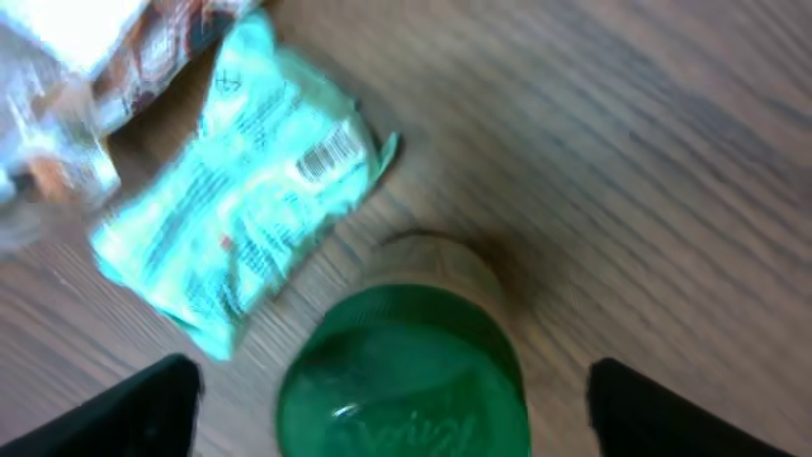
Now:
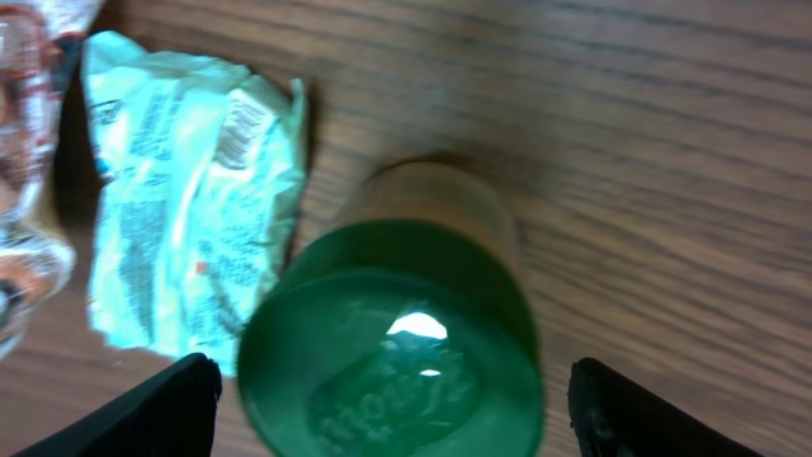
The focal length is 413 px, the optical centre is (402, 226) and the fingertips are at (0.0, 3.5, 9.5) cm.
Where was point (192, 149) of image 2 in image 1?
[285, 148]
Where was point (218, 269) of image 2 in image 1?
[242, 250]
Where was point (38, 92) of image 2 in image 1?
[174, 41]
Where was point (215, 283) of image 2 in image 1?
[232, 261]
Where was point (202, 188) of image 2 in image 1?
[270, 180]
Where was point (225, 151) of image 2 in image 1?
[309, 163]
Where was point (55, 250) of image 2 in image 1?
[97, 169]
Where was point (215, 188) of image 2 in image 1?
[279, 185]
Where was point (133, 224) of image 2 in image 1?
[199, 184]
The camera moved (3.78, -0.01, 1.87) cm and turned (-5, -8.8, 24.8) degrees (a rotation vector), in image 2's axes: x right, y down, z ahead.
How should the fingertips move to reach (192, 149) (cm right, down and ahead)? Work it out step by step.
In image 1: (285, 148)
Lens distortion: small
Corrected for the turn = (285, 148) rotated by (5, 8.8, -24.8) degrees = (319, 157)
Shift in x = 319 - 192 = 127 px
Pixels from centre = 319 - 402 = -83 px
Depth = (focal length * move right - pixels from centre * move ahead) / shift = (413 * 3.78 - (-83) * 1.87) / 127 = (1561.14 - (-155.21)) / 127 = 1716.35 / 127 = 13.5 cm
Right of the camera = (x - centre x) * depth / focal length = (192 - 402) * 13.5 / 413 = -6.9 cm
Down from the camera = (y - centre y) * depth / focal length = (149 - 226) * 13.5 / 413 = -2.5 cm
From the fingertips = (right, down, depth) - fingertips = (-6.9, -2.5, 13.5) - (0.0, 3.5, 9.5) = (-6.9, -6.0, 4.0) cm
Between the fingers? no
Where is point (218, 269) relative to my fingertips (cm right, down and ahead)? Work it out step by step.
In image 1: (242, 250)
Lens distortion: small
Corrected for the turn = (242, 250) rotated by (5, 8.8, -24.8) degrees = (326, 263)
Shift in x = 326 - 218 = 108 px
Pixels from centre = 326 - 402 = -76 px
Depth = (focal length * move right - pixels from centre * move ahead) / shift = (413 * 3.78 - (-76) * 1.87) / 108 = (1561.14 - (-142.12)) / 108 = 1703.26 / 108 = 15.8 cm
Right of the camera = (x - centre x) * depth / focal length = (218 - 402) * 15.8 / 413 = -7.0 cm
Down from the camera = (y - centre y) * depth / focal length = (269 - 226) * 15.8 / 413 = 1.6 cm
From the fingertips = (right, down, depth) - fingertips = (-7.0, 1.6, 15.8) - (0.0, 3.5, 9.5) = (-7.0, -1.9, 6.3) cm
Between the fingers? no
